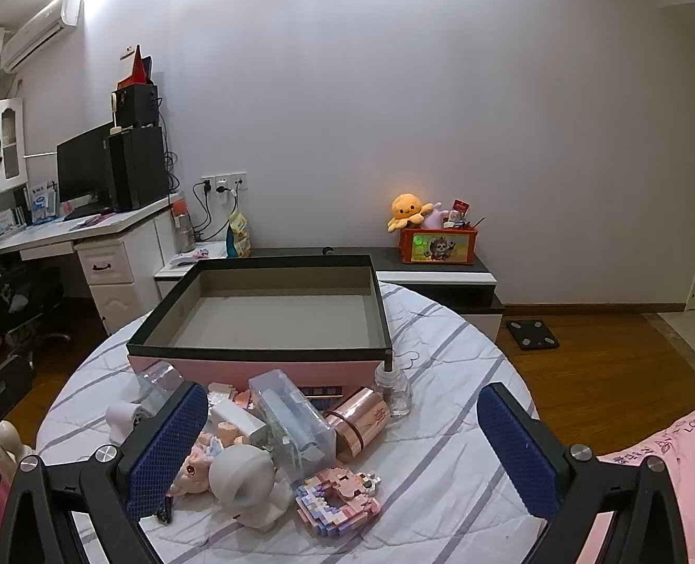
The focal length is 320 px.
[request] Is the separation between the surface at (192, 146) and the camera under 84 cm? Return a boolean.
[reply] False
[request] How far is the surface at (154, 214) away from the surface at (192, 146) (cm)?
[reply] The 3D distance between the surface at (154, 214) and the surface at (192, 146) comes to 40.5 cm.
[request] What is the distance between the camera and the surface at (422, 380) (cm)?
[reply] From the lens, the surface at (422, 380) is about 32.5 cm away.
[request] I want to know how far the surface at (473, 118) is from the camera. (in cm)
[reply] The camera sees the surface at (473, 118) at a depth of 130.8 cm.
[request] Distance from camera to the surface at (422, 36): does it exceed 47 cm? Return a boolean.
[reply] True
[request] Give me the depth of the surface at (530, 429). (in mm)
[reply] Along the camera's viewing axis, the surface at (530, 429) is 72 mm out.
